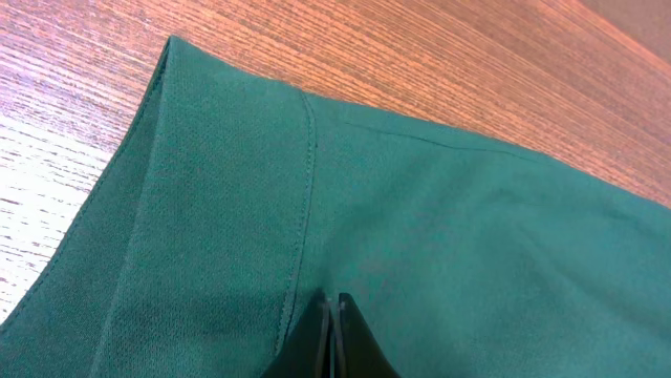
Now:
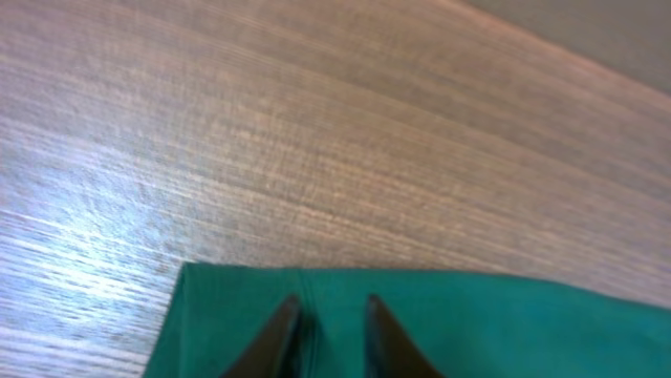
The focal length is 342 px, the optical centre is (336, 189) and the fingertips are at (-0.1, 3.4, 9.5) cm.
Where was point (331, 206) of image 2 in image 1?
[297, 43]
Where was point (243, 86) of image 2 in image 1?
out of view
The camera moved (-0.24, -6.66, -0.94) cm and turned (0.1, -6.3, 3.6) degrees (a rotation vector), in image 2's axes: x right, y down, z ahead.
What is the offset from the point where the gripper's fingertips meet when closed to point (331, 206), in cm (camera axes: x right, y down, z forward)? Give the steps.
In image 1: (297, 43)
Lens distortion: small
Without the rotation = (297, 43) rotated by (-0.1, 6.3, -3.6) degrees = (326, 46)
Disparity in y = 46 − 206 = -160 px
Pixels from centre = 46 − 189 = -143 px
Depth = (focal length × move down − pixels from centre × move ahead) / disparity = (342 × (-6.66) − (-143) × (-0.94)) / (-160) = (-2277.72 − 134.42) / (-160) = -2412.14 / (-160) = 15.1 cm
Right of the camera = (x − centre x) × depth / focal length = (331 − 336) × 15.1 / 342 = -0.2 cm
Down from the camera = (y − centre y) × depth / focal length = (206 − 189) × 15.1 / 342 = 0.8 cm
From the fingertips = (right, down, depth) − fingertips = (-0.2, 0.8, 15.1) − (-0.1, 3.4, 9.5) = (-0.1, -2.6, 5.6) cm
Between the fingers? no
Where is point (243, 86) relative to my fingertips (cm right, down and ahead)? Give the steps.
In image 1: out of view, so can't triangulate
Depth by eye ≈ 16.2 cm
Right of the camera = (x − centre x) × depth / focal length = (243 − 336) × 16.2 / 342 = -4.4 cm
Down from the camera = (y − centre y) × depth / focal length = (86 − 189) × 16.2 / 342 = -4.9 cm
From the fingertips = (right, down, depth) − fingertips = (-4.4, -4.9, 16.2) − (-0.1, 3.4, 9.5) = (-4.3, -8.3, 6.7) cm
Between the fingers? no
